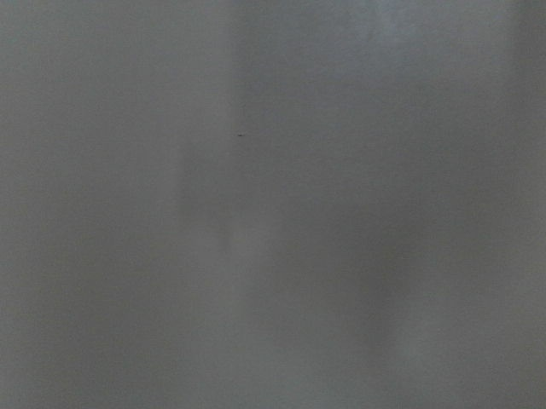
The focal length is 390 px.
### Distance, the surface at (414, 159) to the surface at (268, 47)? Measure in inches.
5.0

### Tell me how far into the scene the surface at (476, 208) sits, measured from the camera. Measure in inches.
10.1

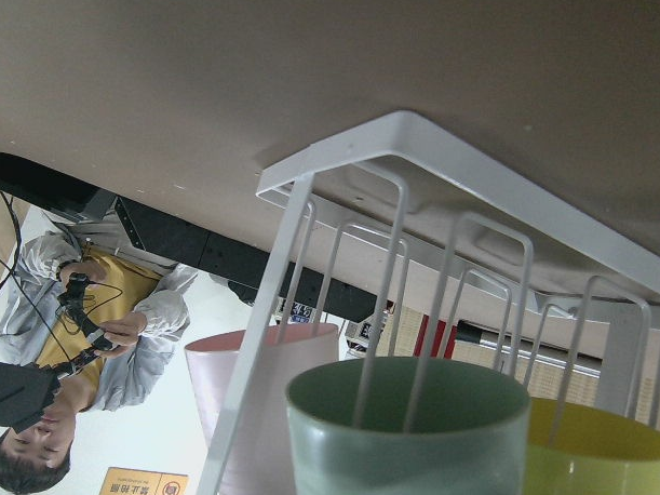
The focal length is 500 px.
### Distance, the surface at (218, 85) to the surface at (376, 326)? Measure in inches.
4.0

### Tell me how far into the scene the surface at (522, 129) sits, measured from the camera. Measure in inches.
5.5

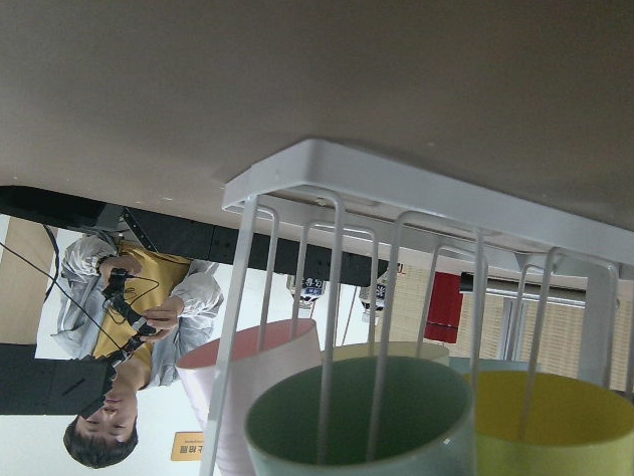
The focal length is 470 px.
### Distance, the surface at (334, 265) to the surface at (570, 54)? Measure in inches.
4.4

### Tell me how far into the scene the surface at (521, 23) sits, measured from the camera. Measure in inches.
2.6

